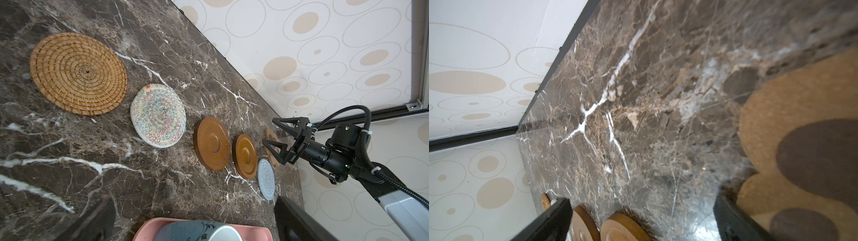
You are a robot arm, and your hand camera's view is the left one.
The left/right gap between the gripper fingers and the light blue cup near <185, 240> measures 0.9 centimeters left.
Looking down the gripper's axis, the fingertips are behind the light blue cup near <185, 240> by 3.7 centimeters.
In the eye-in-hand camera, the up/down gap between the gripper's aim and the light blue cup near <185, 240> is 10.1 centimeters down.
